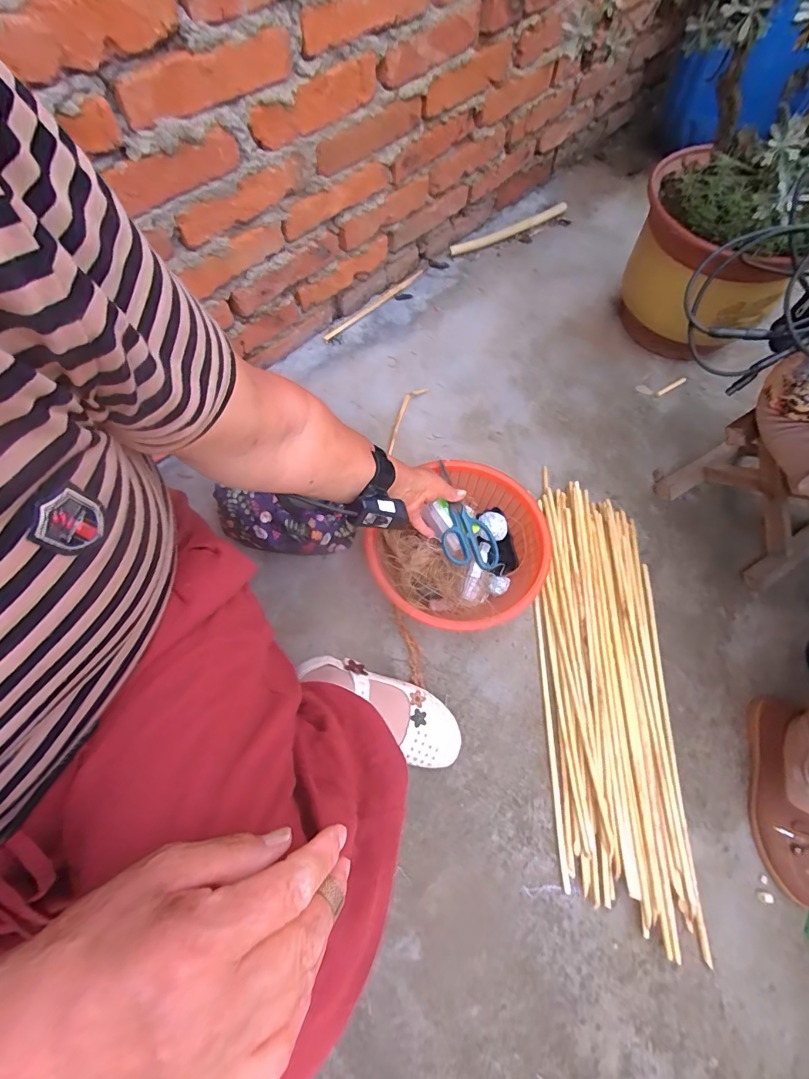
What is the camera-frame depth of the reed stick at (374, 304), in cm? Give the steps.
Opposite edges: (322, 339), (425, 268)
Real size parallel to the image plane ≈ 27.7 cm
Apparent size = √((425 - 322)² + (339 - 268)²) = 125 px
Focal length ≈ 440 px
Distance = focal length × real size / apparent size = 440 × 27.7 / 125 = 97.5 cm
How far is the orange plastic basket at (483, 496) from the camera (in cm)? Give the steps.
Opposite edges: (399, 611), (529, 492)
Real size parallel to the image plane ≈ 27.9 cm
Apparent size = √((529 - 399)² + (611 - 492)²) = 176 px
Distance = focal length × real size / apparent size = 440 × 27.9 / 176 = 69.8 cm
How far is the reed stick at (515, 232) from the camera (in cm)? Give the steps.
Opposite edges: (449, 254), (567, 207)
Real size parallel to the image plane ≈ 31.0 cm
Apparent size = √((567 - 449)² + (254 - 207)²) = 127 px
Distance = focal length × real size / apparent size = 440 × 31.0 / 127 = 107.4 cm
